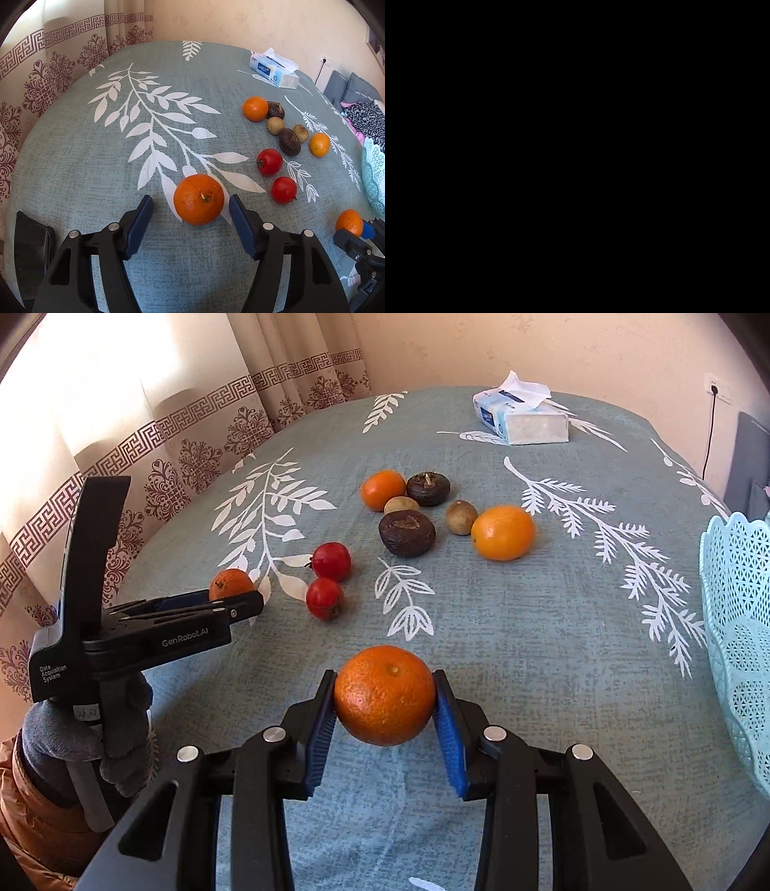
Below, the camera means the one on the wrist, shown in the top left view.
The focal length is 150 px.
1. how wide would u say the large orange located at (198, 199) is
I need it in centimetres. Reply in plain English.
The breadth of the large orange located at (198, 199) is about 3.7 centimetres.
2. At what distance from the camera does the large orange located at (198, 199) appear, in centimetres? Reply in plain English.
The z-distance from the camera to the large orange located at (198, 199) is 9.7 centimetres.
